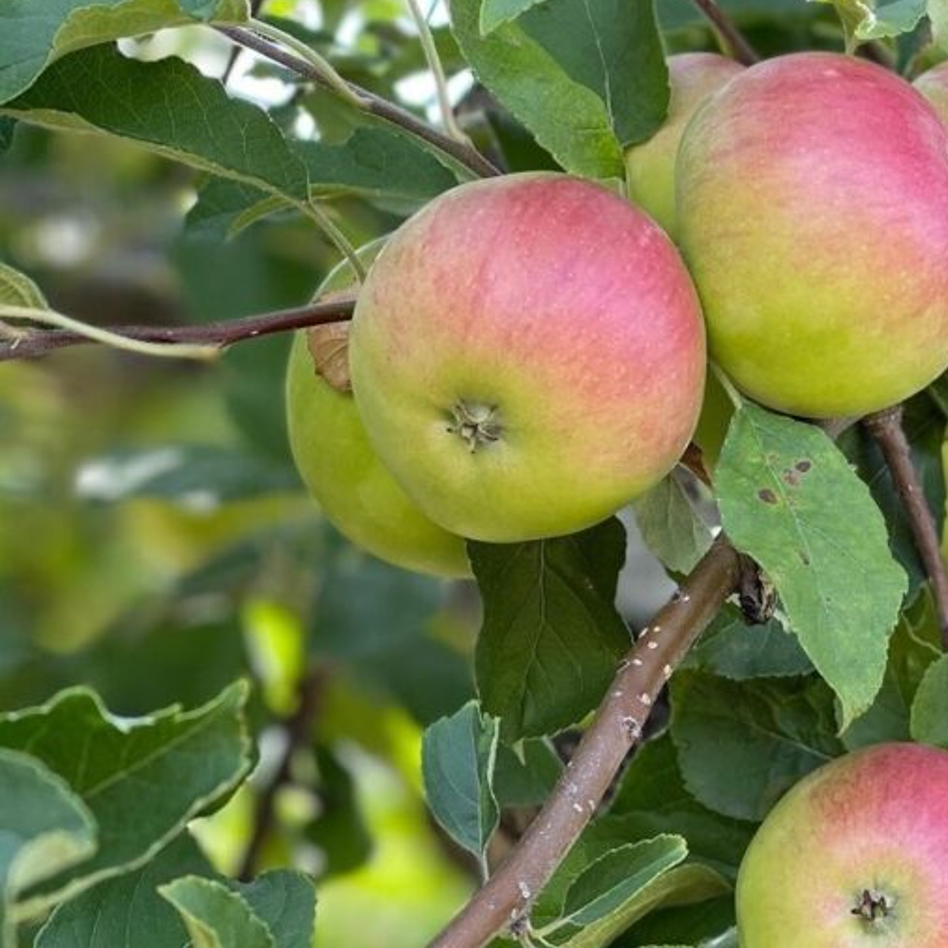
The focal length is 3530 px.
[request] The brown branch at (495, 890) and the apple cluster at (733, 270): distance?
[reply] approx. 13.5 centimetres
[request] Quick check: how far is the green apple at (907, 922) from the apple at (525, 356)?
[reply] approx. 14.2 centimetres
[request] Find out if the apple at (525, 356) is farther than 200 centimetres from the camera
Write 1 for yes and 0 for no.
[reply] 0
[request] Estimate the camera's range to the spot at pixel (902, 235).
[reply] approx. 72.1 centimetres
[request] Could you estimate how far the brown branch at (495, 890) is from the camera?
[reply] approx. 70.2 centimetres
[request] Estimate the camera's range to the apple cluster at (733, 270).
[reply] approx. 72.4 centimetres
